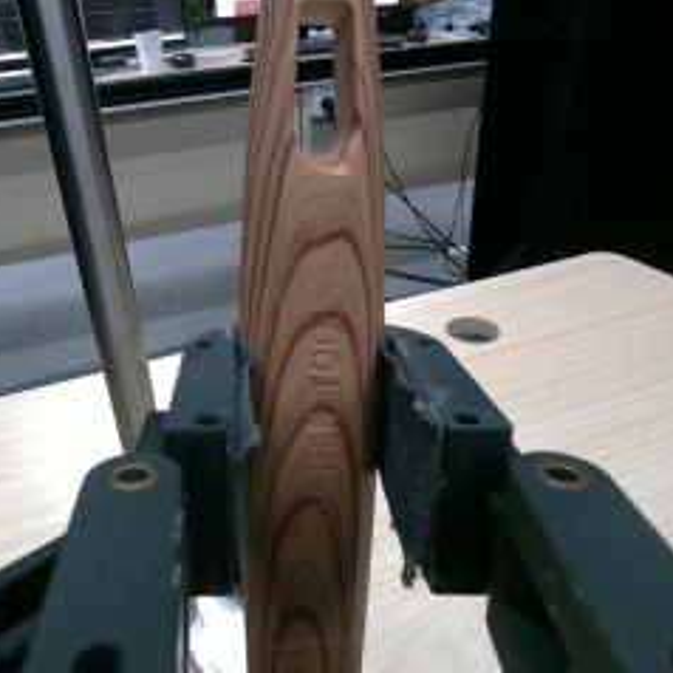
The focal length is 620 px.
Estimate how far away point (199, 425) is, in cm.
7.8
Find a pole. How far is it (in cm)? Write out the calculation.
Pixel: (86, 207)
Edges: (69, 222), (116, 212)
Apparent span = √((116 − 69)² + (222 − 212)²) = 48 px
True span ≈ 1.5 cm
Depth = focal length × true span / apparent span = 620 × 1.5 / 48 = 19.4 cm
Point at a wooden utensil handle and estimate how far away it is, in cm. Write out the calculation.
Pixel: (312, 346)
Edges: (241, 333), (380, 333)
Apparent span = 380 − 241 = 139 px
True span ≈ 2.3 cm
Depth = focal length × true span / apparent span = 620 × 2.3 / 139 = 10.3 cm
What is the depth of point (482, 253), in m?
1.488
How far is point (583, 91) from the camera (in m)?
1.258
